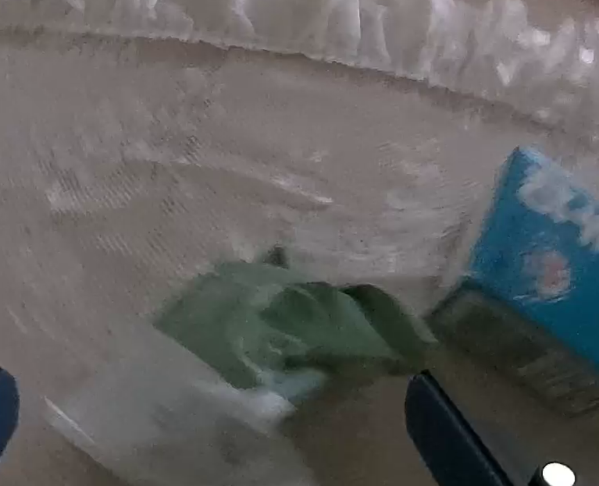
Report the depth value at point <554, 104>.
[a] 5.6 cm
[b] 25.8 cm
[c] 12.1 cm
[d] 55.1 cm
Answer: b
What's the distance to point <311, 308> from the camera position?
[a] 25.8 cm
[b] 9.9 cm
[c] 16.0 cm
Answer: c
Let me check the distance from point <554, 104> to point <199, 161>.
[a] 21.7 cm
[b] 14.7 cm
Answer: a
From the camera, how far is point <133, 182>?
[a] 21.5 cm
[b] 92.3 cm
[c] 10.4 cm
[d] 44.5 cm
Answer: a
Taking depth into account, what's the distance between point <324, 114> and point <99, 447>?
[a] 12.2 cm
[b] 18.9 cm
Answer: b
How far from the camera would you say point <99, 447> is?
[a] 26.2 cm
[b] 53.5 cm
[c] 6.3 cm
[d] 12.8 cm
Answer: d
